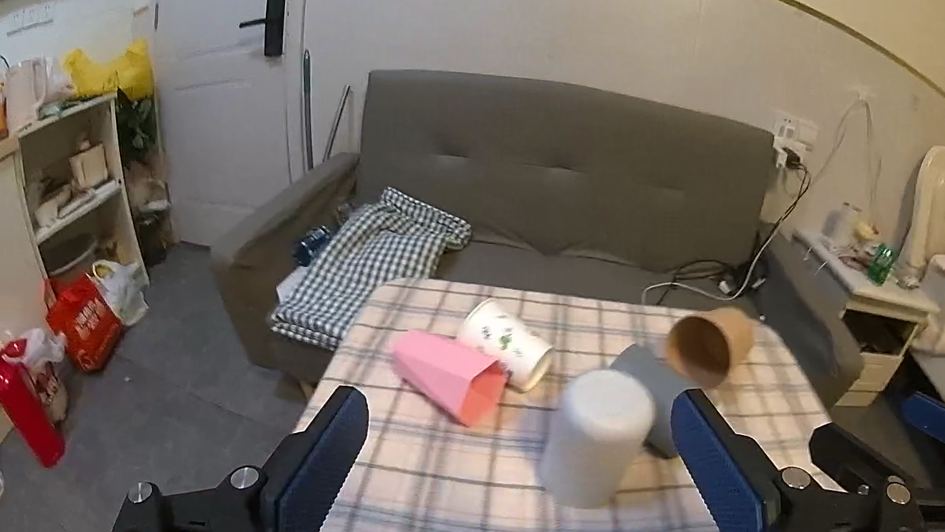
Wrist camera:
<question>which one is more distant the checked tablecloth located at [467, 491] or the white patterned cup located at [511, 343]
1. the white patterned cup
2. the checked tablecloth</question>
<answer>1</answer>
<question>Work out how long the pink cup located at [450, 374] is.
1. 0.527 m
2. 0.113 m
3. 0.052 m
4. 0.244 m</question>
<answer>2</answer>
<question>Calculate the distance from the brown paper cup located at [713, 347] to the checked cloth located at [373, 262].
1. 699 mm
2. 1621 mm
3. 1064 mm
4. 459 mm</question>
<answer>1</answer>
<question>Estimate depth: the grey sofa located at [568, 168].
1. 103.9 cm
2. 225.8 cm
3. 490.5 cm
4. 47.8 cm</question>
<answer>1</answer>
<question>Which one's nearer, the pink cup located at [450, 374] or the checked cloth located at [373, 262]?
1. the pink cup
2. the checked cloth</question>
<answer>1</answer>
